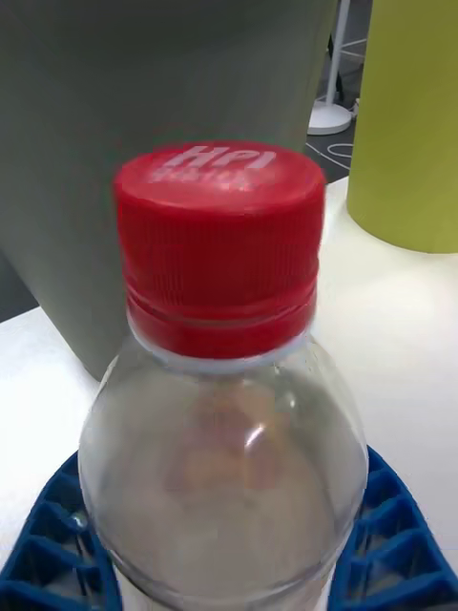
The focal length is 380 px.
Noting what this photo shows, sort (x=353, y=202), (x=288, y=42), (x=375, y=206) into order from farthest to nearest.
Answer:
(x=353, y=202) → (x=375, y=206) → (x=288, y=42)

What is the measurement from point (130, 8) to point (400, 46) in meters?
0.272

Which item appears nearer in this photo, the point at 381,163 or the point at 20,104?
the point at 20,104

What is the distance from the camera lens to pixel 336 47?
2267 mm

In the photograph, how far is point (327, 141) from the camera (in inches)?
93.47

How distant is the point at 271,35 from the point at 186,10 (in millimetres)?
31

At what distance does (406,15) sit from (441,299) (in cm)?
22.1

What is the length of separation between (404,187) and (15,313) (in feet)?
1.229

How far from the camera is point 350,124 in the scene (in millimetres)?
2514

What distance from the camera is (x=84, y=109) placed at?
0.109m

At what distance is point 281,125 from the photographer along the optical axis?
0.144 meters

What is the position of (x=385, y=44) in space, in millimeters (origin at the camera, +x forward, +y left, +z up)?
(291, -124, 206)

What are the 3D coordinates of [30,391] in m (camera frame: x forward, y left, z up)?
(0.273, 0.145, -0.062)

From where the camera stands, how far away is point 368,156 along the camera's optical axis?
361 millimetres

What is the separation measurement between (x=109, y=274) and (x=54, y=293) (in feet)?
0.142

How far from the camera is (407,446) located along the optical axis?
0.240m

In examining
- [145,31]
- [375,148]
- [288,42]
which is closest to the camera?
[145,31]

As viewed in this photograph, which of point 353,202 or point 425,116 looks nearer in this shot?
point 425,116

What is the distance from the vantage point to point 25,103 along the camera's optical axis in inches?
4.23

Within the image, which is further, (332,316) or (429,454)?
(332,316)

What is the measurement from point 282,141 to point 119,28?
0.251ft

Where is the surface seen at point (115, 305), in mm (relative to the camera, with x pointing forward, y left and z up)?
(185, 55, 1)

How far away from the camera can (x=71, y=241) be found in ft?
0.498
